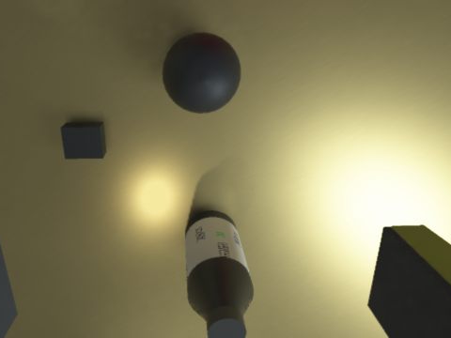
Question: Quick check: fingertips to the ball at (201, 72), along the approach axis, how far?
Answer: about 210 millimetres

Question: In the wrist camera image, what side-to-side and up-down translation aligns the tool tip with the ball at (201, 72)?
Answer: right 11 millimetres and up 23 millimetres

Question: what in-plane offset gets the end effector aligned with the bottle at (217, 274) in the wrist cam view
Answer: right 25 millimetres and down 137 millimetres

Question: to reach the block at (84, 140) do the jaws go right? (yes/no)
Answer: no

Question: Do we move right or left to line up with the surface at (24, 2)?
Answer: left

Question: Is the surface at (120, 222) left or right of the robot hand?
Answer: left

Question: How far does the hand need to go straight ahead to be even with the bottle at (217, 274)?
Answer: about 176 millimetres

